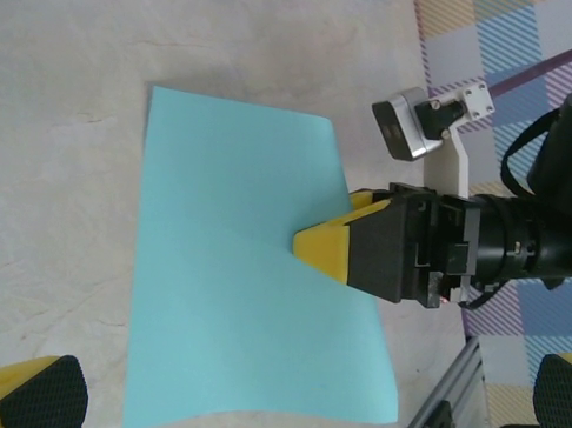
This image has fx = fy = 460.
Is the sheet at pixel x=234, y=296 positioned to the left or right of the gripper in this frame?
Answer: left
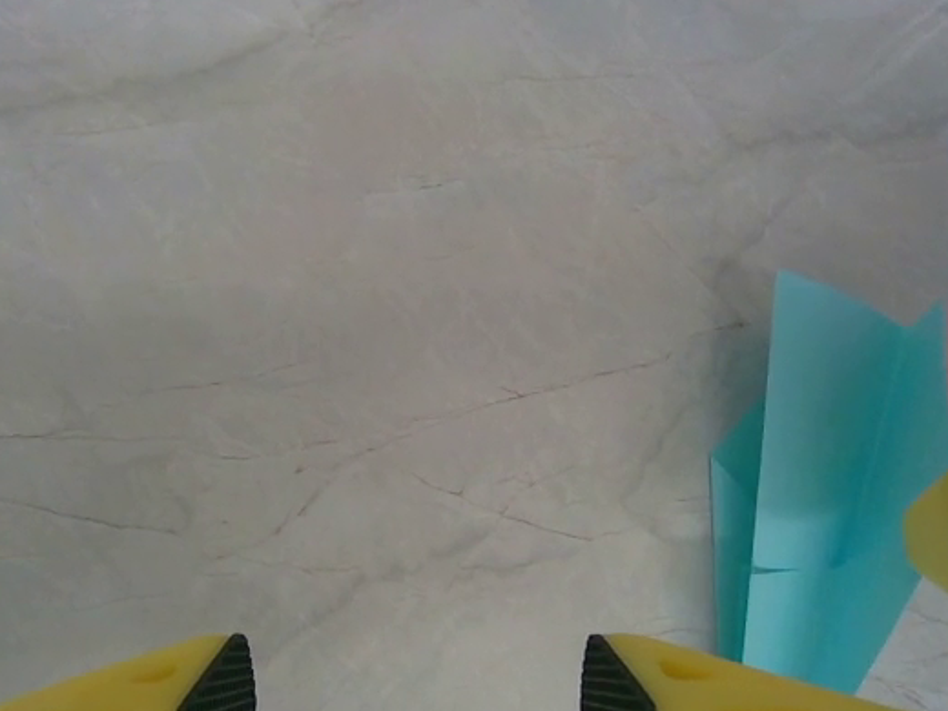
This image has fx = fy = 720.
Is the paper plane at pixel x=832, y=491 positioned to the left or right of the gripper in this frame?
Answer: right
